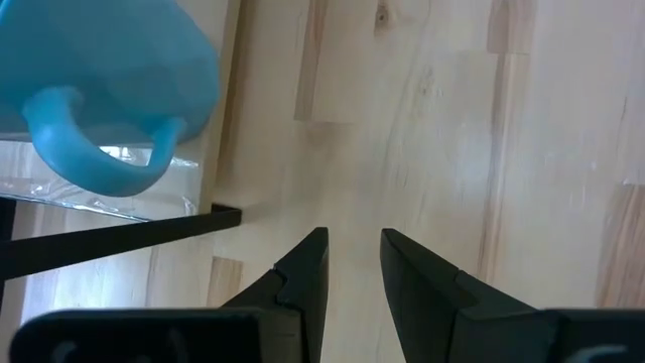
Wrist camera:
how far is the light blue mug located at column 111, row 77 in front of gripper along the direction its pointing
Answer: 0.6 in
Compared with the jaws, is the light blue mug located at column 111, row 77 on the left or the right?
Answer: left
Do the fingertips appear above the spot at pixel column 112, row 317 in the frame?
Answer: yes
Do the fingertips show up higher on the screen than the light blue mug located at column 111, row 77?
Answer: no
